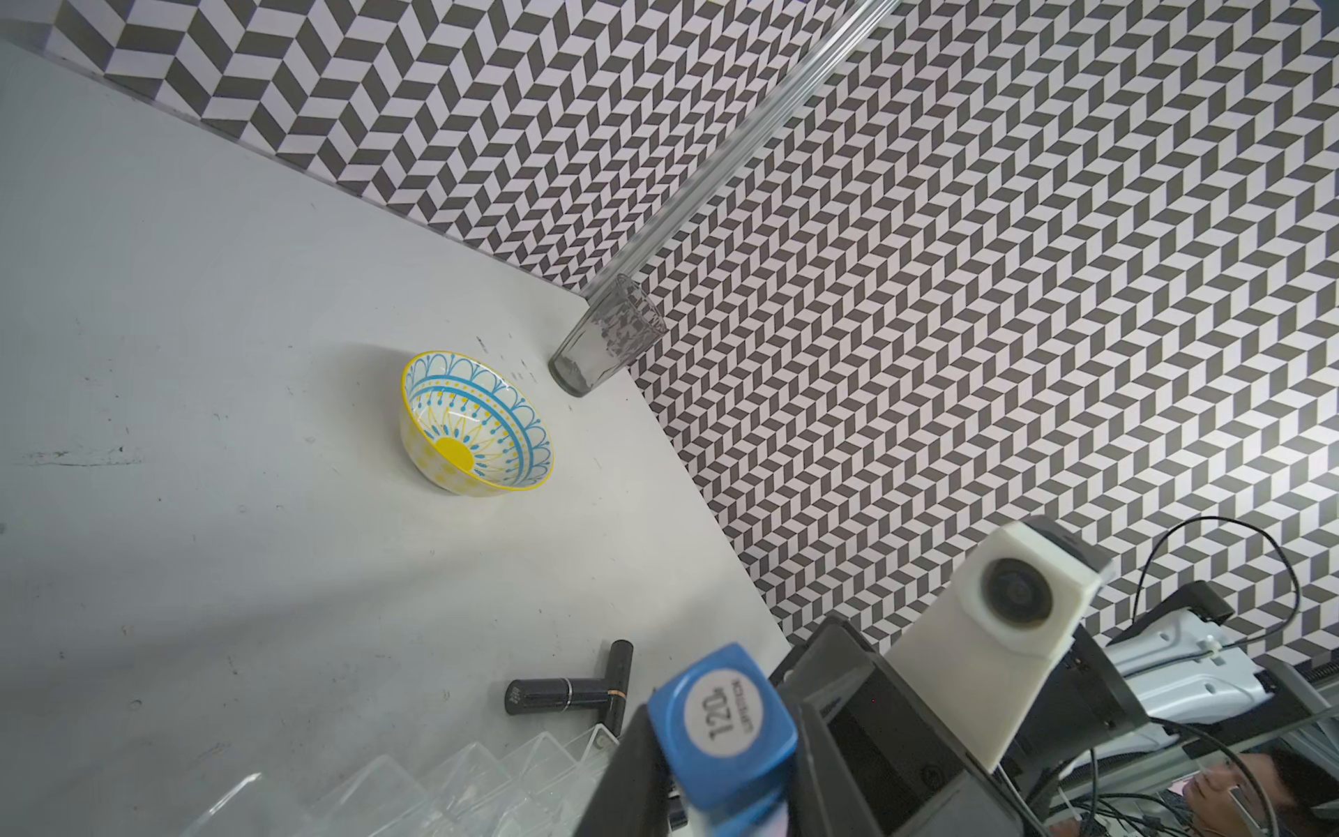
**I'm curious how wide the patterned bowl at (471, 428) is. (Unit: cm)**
Roughly 11.5 centimeters

